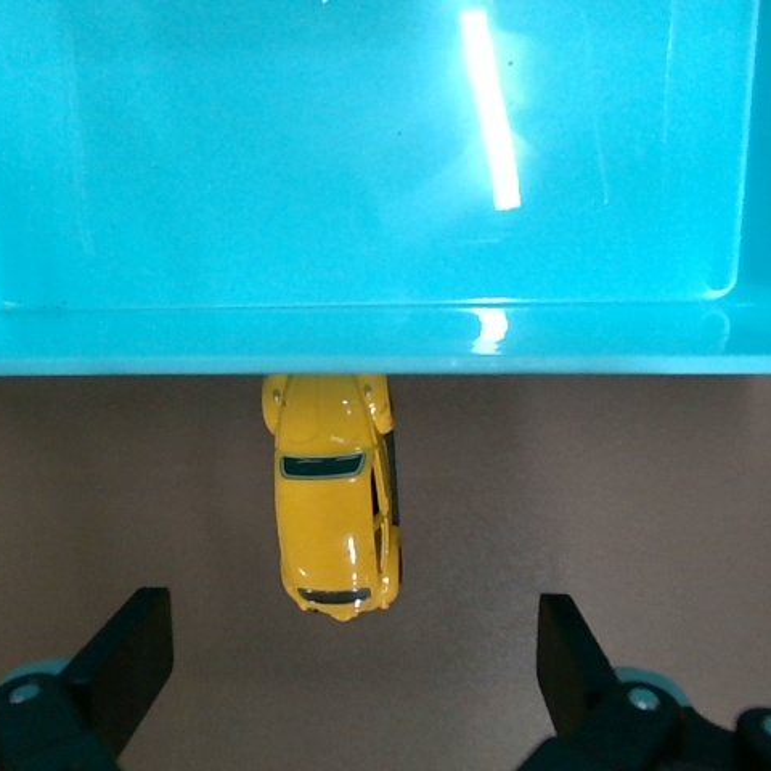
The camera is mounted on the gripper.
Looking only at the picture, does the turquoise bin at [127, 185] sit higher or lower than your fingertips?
The turquoise bin at [127, 185] is higher in the picture.

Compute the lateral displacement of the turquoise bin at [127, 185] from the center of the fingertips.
91 millimeters to the left.

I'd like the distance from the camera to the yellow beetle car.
It's about 224 millimeters away.

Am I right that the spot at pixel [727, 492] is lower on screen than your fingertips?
No.

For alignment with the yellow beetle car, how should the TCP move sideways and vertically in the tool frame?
Translate 13 millimeters to the left and 46 millimeters up.

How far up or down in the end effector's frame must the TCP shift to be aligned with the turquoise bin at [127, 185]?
The gripper's vertical error to the turquoise bin at [127, 185], expressed in its own frame, is 134 millimeters up.

